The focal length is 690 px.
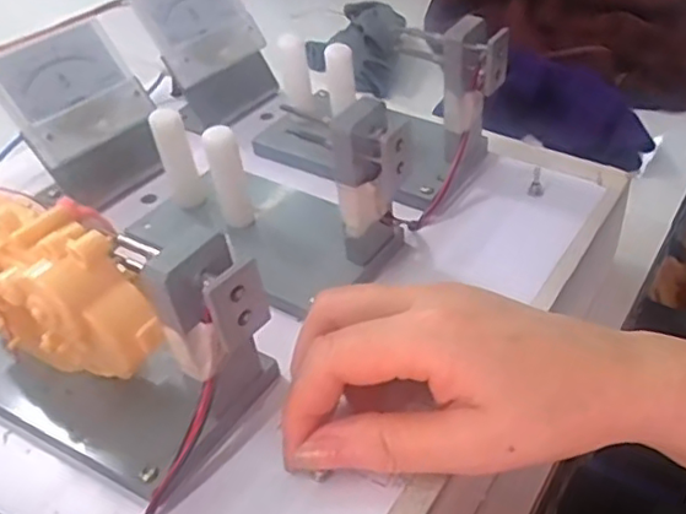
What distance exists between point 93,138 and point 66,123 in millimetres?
14

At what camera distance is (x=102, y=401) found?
0.959 ft

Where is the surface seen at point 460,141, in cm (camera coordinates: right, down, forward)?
(6.7, -6.4, 38.3)

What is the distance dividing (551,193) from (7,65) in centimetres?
27.8

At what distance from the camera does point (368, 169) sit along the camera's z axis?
306mm

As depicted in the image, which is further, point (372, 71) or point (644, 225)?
point (372, 71)

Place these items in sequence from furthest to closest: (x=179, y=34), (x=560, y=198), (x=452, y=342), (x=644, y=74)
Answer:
(x=644, y=74), (x=179, y=34), (x=560, y=198), (x=452, y=342)

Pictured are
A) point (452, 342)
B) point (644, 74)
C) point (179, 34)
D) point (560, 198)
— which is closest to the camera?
point (452, 342)

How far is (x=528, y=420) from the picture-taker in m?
0.23

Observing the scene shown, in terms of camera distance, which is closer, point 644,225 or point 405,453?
point 405,453

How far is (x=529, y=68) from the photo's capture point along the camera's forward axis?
55.3cm

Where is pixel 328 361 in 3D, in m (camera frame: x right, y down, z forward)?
(-0.004, 0.037, 0.247)

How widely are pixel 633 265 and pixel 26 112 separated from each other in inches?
13.85

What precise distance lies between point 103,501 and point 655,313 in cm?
38.7

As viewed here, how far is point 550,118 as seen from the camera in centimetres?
53.1

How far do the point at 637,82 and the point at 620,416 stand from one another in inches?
16.76

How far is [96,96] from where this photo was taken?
0.40m

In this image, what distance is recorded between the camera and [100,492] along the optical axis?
26.7 centimetres

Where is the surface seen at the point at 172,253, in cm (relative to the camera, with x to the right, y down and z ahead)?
(-8.0, -0.1, 36.1)

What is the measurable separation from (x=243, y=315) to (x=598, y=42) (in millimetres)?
488

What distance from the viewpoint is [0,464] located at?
28.1cm

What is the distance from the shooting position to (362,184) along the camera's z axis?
305 millimetres
